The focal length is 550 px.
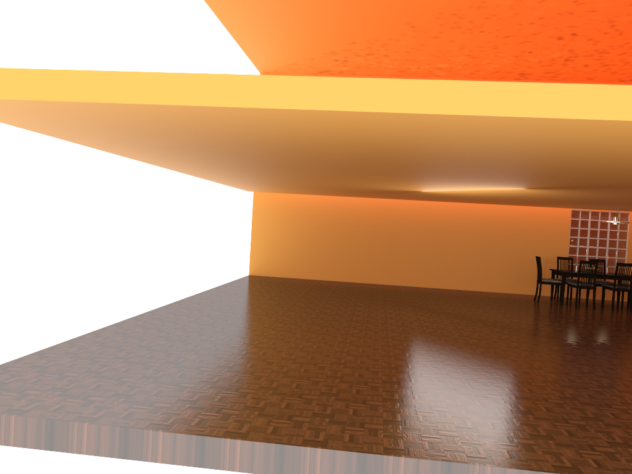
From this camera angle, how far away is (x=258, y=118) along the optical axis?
309cm

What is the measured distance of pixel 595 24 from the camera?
7763 mm

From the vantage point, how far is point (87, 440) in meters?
2.93

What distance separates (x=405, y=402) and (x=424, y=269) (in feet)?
24.8

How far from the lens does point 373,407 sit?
347 centimetres

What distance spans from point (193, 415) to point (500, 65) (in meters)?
8.84

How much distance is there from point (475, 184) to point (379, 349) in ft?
8.01

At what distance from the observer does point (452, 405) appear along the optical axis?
3597mm

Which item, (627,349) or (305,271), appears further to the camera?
(305,271)

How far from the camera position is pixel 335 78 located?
2.75m

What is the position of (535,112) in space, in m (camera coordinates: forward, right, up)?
(2.64, 1.06, 0.60)

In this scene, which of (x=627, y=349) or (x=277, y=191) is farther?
(x=277, y=191)

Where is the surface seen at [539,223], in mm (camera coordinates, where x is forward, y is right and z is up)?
(10714, 4380, 260)

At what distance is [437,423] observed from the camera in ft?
10.7

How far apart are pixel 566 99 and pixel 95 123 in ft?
9.20

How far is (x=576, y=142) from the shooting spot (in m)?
3.26

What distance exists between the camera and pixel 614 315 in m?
8.45

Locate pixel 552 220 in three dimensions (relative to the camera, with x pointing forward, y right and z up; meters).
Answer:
(10.69, 4.62, 0.32)

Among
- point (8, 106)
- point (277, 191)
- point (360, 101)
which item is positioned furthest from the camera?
point (277, 191)

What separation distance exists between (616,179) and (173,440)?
447 cm

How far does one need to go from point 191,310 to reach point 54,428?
146 inches

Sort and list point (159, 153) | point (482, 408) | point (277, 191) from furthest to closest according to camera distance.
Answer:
point (277, 191)
point (159, 153)
point (482, 408)

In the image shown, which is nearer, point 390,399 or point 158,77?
point 158,77
